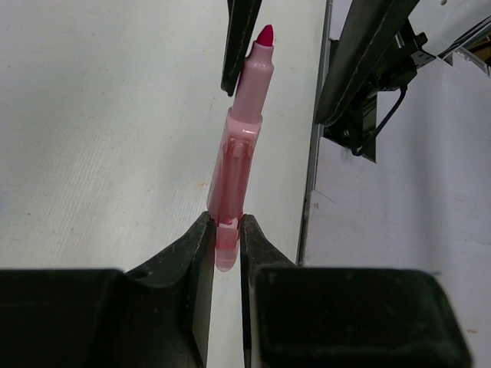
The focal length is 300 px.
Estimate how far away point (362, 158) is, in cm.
48.7
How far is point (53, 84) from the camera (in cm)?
31.7
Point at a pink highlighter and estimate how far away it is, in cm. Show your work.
Position in the image: (244, 119)
Edge pixels: (221, 143), (253, 149)
Apparent span = √((253 - 221)² + (149 - 143)²) = 33 px
True span ≈ 1.3 cm
Depth = focal length × true span / apparent span = 300 × 1.3 / 33 = 11.8 cm
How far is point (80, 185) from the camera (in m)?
0.301
